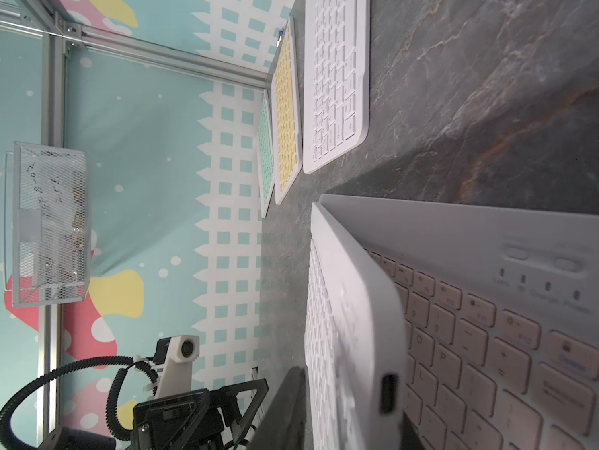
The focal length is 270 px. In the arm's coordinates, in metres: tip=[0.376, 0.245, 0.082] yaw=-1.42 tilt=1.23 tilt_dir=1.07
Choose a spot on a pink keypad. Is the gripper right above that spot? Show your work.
Pink keypad: at (499, 355)
Spot straight below the gripper: (472, 365)
Gap right in the image ≈ 0.014 m
Gap up in the image ≈ 0.007 m
Image right, in the arm's axes = (cos(yaw), sin(yaw)) = (cos(-1.42), sin(-1.42)) = (0.150, -0.989)
Image up, in the arm's axes = (-sin(yaw), cos(yaw)) = (0.989, 0.150)
Move = gap right × image right + gap up × image up = 0.014 × (0.150, -0.989) + 0.007 × (0.989, 0.150) = (0.009, -0.013) m
Goal = tip + move = (0.376, 0.245) + (0.009, -0.013) = (0.385, 0.232) m
Distance to move = √(0.009² + (-0.013)²) = 0.016 m
Lined up (within 0.02 m)? 0.016 < 0.02, so yes
